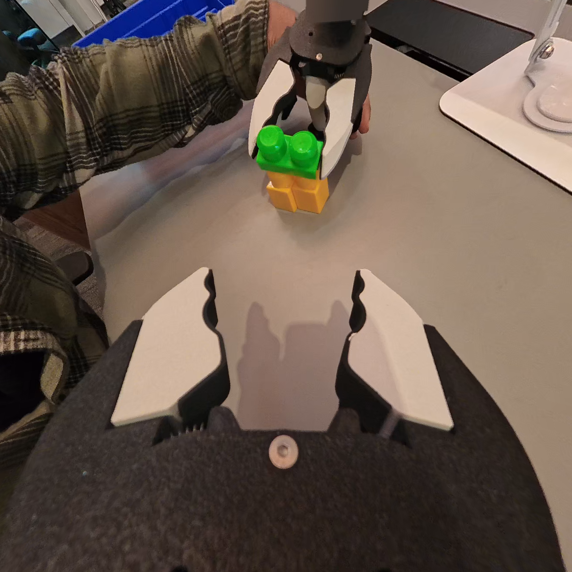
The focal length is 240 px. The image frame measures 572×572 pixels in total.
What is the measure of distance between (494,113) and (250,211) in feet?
1.050

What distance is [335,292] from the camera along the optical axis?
262 mm

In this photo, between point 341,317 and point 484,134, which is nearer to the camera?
point 341,317

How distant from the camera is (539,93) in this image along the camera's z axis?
275 millimetres

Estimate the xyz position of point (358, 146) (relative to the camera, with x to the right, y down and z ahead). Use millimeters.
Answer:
(98, -190, 327)

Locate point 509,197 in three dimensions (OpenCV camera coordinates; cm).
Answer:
(23.4, -9.3, 25.1)

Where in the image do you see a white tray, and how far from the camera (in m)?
[483,124], 0.285 m

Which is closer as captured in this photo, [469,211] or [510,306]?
[510,306]

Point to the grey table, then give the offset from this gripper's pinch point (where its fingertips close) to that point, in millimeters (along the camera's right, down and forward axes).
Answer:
(433, 247), offset (155, -31, 109)

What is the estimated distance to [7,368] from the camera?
23.8 centimetres

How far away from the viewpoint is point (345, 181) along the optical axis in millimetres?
311

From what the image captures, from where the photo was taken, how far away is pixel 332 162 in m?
0.240

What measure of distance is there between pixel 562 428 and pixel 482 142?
293 mm

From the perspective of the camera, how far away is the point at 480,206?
25.5 centimetres

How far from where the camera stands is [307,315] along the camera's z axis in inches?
10.26

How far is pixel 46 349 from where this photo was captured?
9.29 inches

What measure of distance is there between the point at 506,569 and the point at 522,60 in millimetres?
499

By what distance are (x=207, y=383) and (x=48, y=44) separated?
108.58 inches

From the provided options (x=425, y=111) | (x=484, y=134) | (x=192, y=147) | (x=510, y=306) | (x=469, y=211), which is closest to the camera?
(x=510, y=306)
